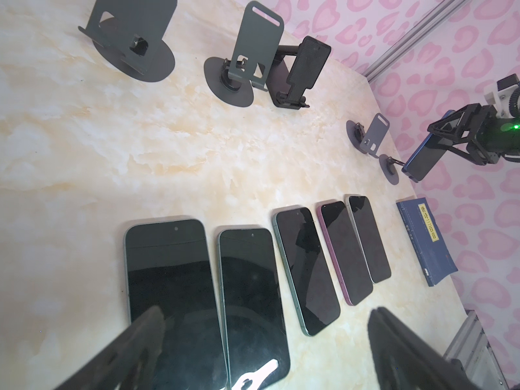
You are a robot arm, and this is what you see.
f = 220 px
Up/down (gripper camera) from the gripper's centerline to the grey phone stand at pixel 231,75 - up
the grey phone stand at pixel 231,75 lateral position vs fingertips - left: 4 cm
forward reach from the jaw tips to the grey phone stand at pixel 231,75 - 26 cm
